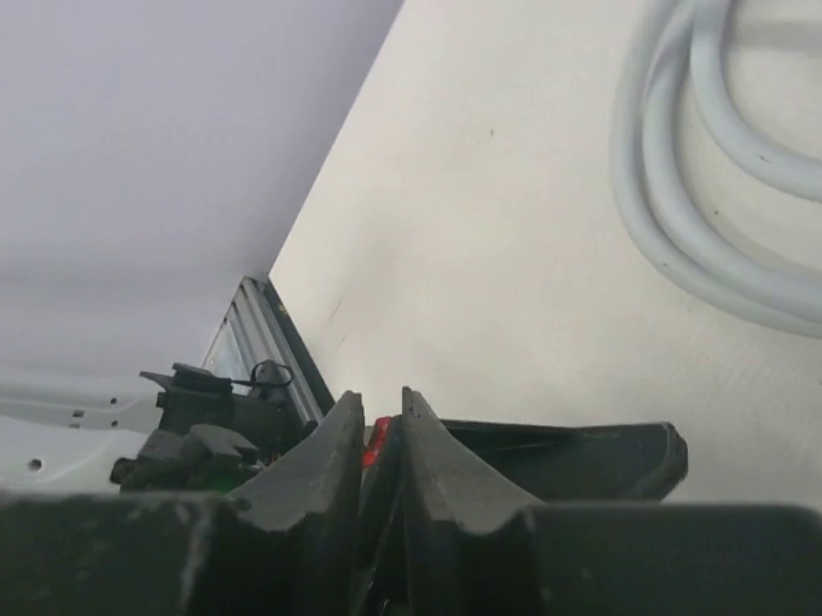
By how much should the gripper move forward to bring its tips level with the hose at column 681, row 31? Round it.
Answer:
Roughly 25 cm.
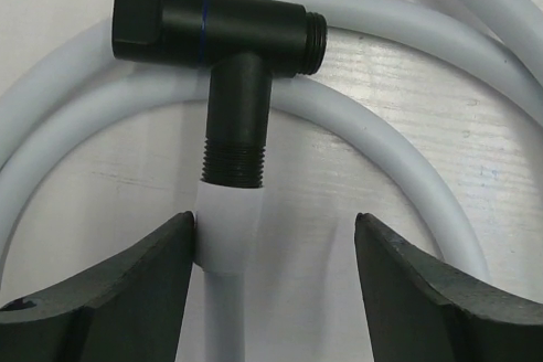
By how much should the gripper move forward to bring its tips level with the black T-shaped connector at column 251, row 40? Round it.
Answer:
Roughly 3 cm.
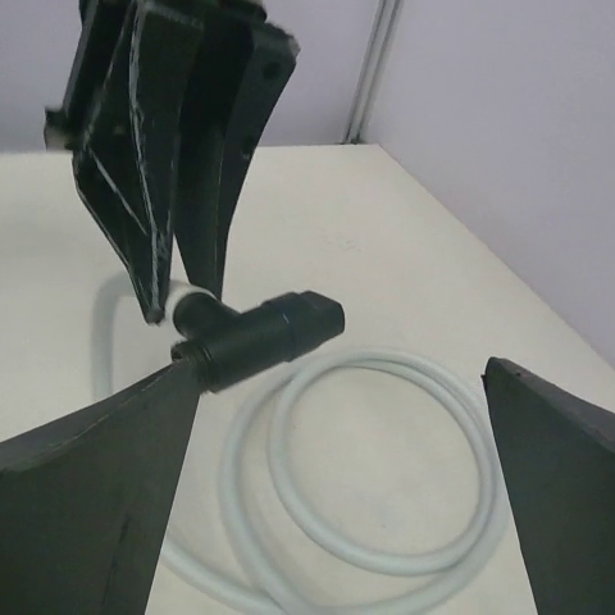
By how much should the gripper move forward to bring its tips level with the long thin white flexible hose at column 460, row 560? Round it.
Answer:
Roughly 2 cm.
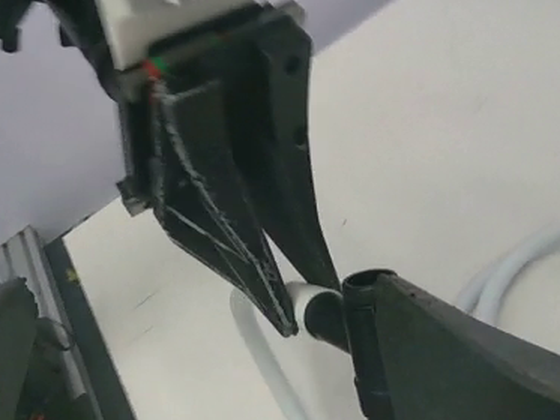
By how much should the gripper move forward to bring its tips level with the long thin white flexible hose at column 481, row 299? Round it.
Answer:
Roughly 16 cm.
